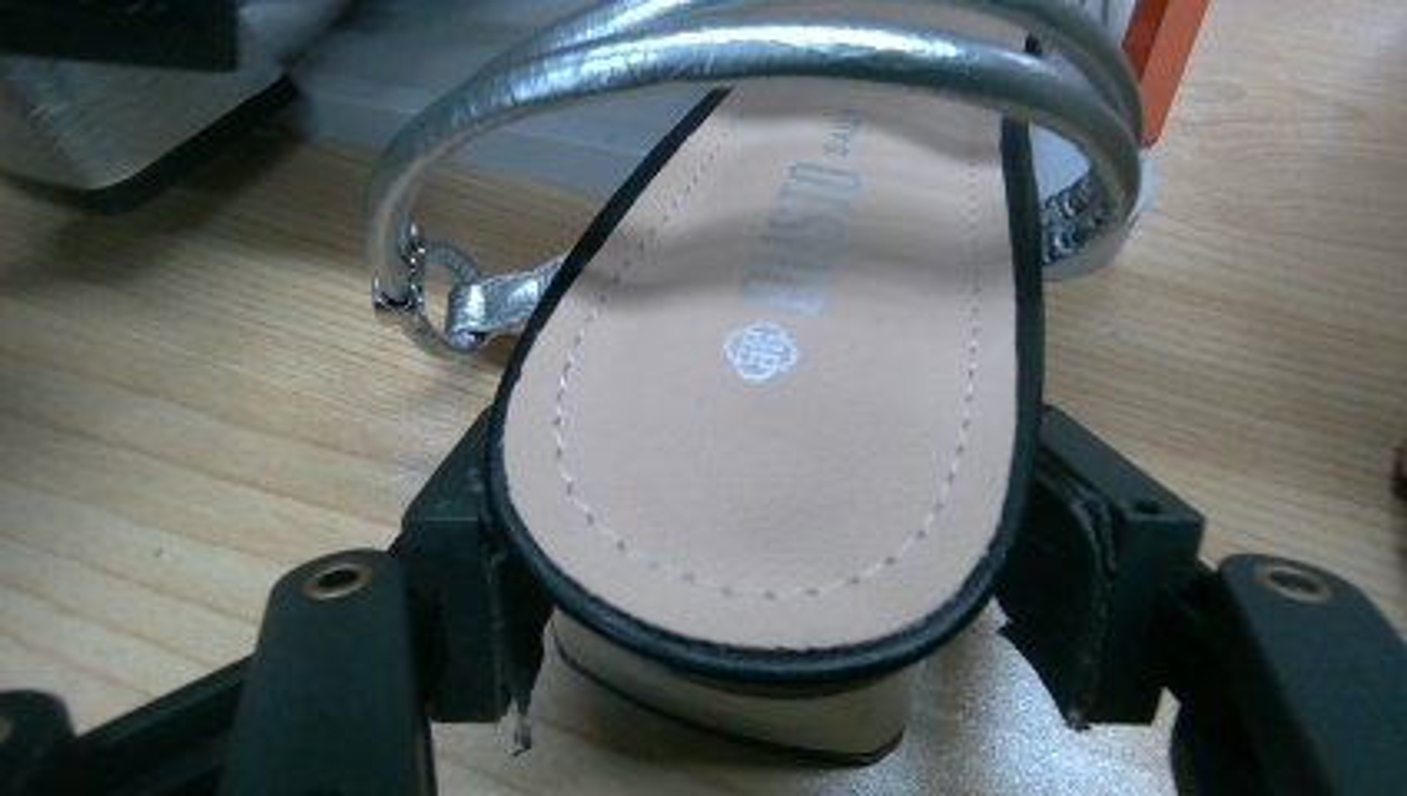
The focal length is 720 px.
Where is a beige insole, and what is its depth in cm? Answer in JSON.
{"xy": [758, 436], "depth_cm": 5.9}
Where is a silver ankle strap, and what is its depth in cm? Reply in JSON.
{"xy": [638, 44], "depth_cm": 5.5}
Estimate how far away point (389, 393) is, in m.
0.133
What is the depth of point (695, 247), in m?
0.074
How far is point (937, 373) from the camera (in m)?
0.063
